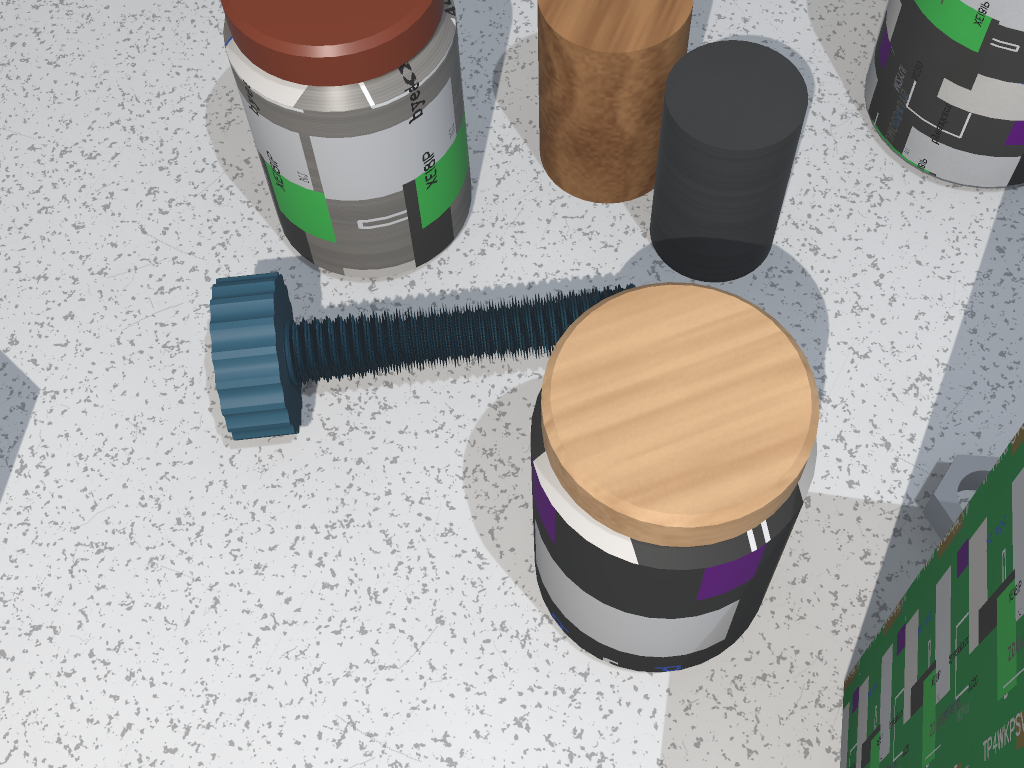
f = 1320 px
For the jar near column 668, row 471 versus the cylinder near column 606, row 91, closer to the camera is the jar.
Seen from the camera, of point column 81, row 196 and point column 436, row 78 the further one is point column 81, row 196.
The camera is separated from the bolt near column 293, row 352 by 15 inches.
